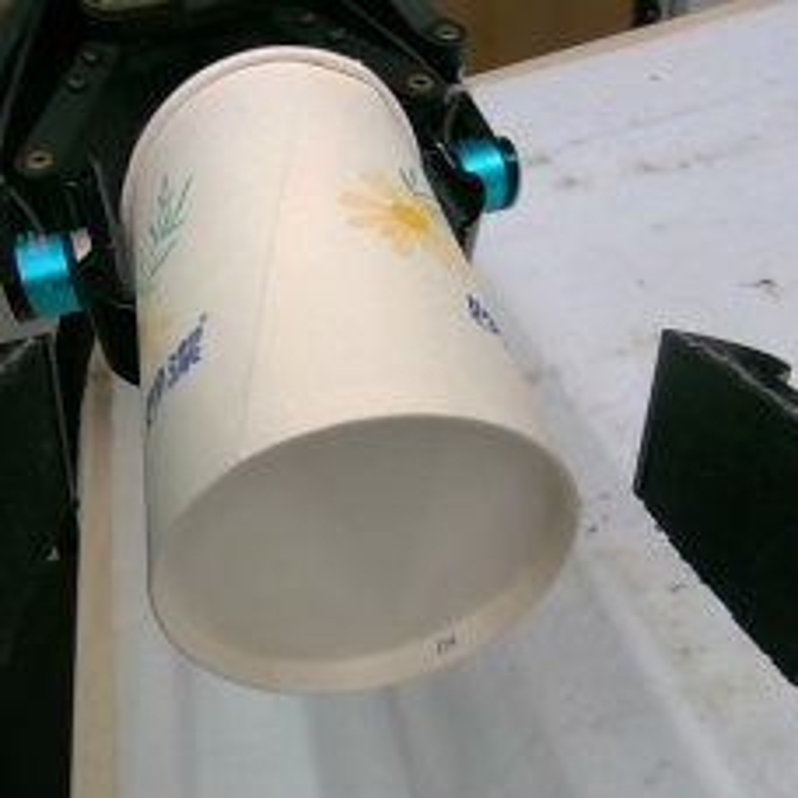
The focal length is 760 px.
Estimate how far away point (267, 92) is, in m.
0.123
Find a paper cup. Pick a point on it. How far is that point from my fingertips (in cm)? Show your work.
Where the fingertips would meet: at (354, 463), depth ≈ 11.2 cm
Paper cup: at (362, 498), depth ≈ 7.7 cm
Forward = object depth − fingertip depth = 7.7 − 11.2 = -3.5 cm
Right of the fingertips ≈ -0.2 cm
Down from the fingertips ≈ 0.2 cm
Distance = √(forward² + right² + down²) = √((-3.5)² + (-0.2)² + 0.2²) = 3.5 cm
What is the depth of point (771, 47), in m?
0.467
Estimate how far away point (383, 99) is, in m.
0.133
